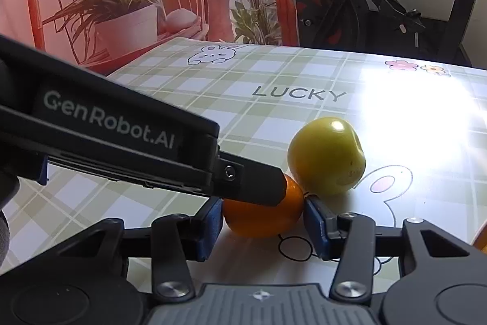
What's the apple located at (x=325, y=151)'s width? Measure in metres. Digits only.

0.043

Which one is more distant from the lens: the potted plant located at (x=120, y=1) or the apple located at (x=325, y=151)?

potted plant

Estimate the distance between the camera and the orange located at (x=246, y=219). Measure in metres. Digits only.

0.129

